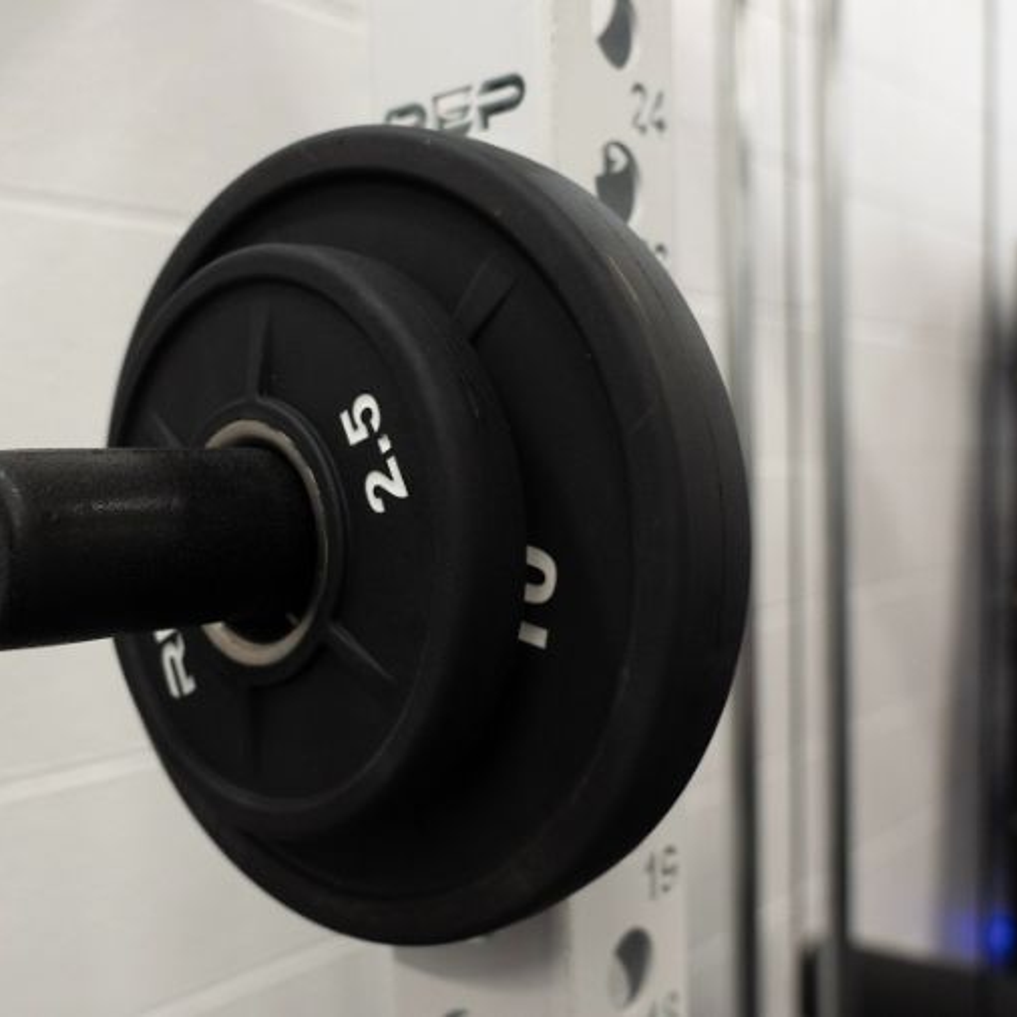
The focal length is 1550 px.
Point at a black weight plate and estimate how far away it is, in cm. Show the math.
Location: (581, 525)
Opposite edges: (503, 151), (551, 899)
Size in the image = √((551 − 503)² + (899 − 151)²) = 750 px
True size ≈ 21.3 cm
Depth = focal length × true size / size in the image = 1550 × 21.3 / 750 = 44.0 cm
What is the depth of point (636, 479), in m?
0.421
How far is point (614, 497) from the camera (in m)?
0.432
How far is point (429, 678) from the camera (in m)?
0.432
